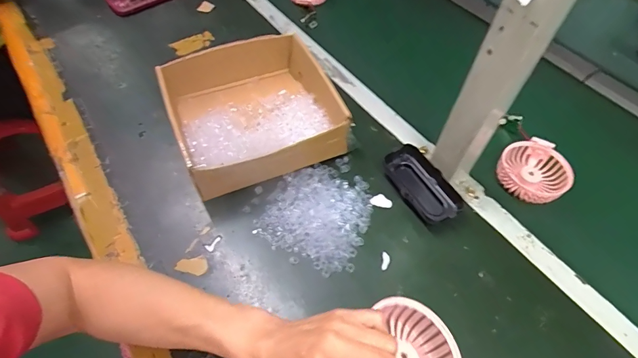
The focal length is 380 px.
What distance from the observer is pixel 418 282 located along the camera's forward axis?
0.416m

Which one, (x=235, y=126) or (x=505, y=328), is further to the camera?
(x=235, y=126)

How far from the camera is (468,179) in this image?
0.494 metres

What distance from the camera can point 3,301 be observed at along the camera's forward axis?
0.266m

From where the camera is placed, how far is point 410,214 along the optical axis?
0.458 meters

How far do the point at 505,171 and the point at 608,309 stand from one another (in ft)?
0.644

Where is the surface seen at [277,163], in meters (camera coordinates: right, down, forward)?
(-0.049, -0.019, 0.450)

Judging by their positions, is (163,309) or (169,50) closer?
(163,309)

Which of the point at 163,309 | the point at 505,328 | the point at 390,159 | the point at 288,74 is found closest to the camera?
the point at 163,309

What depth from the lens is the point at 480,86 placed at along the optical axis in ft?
1.246

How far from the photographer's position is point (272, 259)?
42.7 centimetres

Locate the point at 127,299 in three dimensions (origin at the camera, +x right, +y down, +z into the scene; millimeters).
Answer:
(-171, 108, 336)

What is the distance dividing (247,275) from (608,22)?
2.820ft

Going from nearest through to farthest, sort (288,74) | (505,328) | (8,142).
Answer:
(505,328), (288,74), (8,142)

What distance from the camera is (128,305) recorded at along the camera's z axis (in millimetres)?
331

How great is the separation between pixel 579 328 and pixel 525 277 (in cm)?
6.6

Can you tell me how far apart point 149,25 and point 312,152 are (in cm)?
44.0

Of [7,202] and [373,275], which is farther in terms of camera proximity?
[7,202]

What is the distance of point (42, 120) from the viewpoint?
54.3cm

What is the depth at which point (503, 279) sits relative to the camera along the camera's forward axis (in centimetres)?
41.3

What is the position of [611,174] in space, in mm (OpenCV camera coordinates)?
(515, -8, 661)

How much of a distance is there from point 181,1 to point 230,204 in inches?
18.39

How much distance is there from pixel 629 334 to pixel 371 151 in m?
0.345
